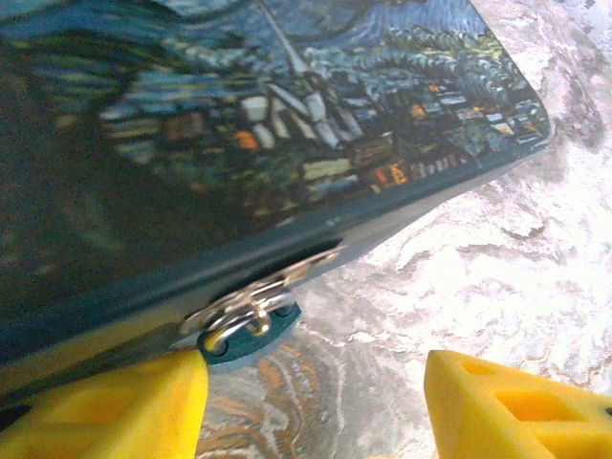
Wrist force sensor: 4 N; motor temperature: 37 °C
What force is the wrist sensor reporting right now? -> The wrist force sensor reads 4 N.
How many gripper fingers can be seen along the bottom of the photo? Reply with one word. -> Two
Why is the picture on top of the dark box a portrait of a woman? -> It isn't a portrait; it shows a painted village with a tall steeple.
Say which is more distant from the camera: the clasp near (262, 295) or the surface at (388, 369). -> the surface at (388, 369)
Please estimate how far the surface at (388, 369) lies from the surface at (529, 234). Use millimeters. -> 128mm
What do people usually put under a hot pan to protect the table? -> A trivet
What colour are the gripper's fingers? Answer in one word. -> Yellow
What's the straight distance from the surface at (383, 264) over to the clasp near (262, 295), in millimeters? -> 80mm
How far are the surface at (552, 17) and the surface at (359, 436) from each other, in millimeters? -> 486mm
